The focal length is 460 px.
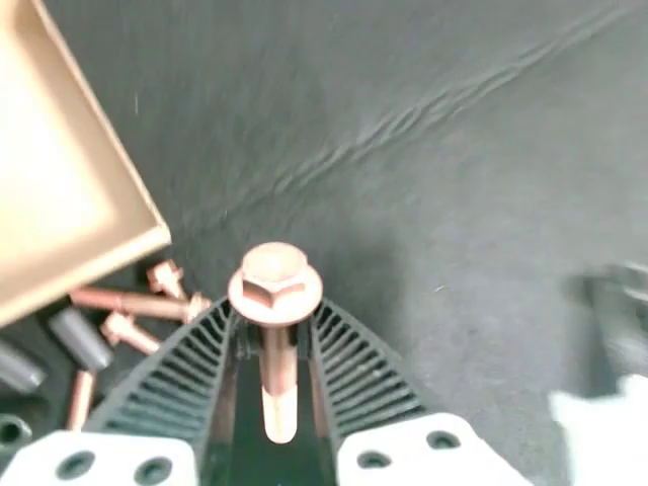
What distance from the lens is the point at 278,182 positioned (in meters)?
0.276

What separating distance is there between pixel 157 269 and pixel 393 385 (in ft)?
0.642

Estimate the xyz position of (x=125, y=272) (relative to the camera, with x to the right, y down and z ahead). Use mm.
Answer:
(-106, 21, 260)

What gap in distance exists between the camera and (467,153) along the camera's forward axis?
30.9cm

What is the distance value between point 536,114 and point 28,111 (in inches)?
12.35

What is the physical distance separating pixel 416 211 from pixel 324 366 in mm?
215

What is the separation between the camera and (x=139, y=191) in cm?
24.8

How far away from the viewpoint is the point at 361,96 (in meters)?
0.289

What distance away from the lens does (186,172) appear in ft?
0.862

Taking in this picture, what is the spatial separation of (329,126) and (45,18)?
0.512 ft

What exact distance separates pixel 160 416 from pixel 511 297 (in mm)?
280

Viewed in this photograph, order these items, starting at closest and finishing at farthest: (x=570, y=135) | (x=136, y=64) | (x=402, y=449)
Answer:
(x=402, y=449) → (x=136, y=64) → (x=570, y=135)

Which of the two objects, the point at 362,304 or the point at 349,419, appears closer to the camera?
the point at 349,419

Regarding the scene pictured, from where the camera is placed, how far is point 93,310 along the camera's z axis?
25.8cm

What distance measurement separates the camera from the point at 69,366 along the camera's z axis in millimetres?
254

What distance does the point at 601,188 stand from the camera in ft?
1.096

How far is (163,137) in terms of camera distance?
25.9cm

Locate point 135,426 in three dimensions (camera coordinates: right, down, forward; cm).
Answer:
(-3.1, 3.4, 8.2)

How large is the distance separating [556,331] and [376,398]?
0.279m

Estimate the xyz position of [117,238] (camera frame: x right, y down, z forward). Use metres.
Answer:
(-0.105, 0.001, 0.248)

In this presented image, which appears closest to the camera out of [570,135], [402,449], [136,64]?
[402,449]

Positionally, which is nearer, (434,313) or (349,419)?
(349,419)

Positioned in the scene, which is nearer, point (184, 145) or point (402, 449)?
point (402, 449)
